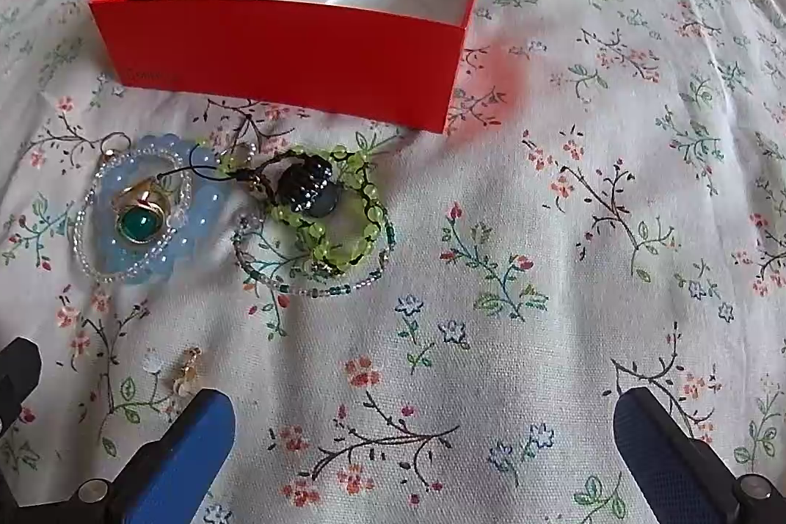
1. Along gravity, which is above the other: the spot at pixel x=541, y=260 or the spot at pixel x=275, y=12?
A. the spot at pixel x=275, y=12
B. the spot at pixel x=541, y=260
A. the spot at pixel x=275, y=12
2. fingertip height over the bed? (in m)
0.019 m
